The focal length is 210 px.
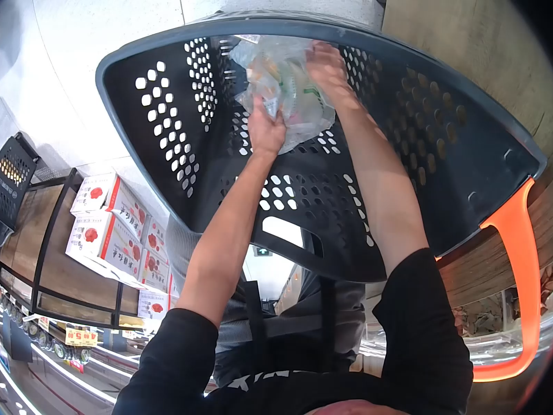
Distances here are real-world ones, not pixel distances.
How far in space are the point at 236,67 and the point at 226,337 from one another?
70.0cm

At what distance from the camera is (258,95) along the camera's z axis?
15.10 inches

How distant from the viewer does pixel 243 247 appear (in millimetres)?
328

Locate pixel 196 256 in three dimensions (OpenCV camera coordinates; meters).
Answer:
(-0.113, 0.071, 0.283)

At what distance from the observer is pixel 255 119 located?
15.56 inches

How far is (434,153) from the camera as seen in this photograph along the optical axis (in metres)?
0.25

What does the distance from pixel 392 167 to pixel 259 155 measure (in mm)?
236

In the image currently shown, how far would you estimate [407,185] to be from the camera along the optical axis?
0.791 feet

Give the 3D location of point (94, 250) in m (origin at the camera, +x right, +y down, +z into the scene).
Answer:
(-0.863, 0.211, 0.725)

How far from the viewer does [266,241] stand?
0.42 meters

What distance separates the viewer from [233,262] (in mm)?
304

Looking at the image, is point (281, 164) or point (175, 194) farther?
point (281, 164)

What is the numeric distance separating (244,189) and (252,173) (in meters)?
0.04

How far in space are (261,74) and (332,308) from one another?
0.51 meters

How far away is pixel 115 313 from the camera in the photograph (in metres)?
1.14

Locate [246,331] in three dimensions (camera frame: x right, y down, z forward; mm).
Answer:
(-60, 267, 401)

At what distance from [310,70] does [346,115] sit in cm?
12.6

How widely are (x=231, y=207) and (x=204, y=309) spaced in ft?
0.53

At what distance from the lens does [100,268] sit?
103.3 centimetres
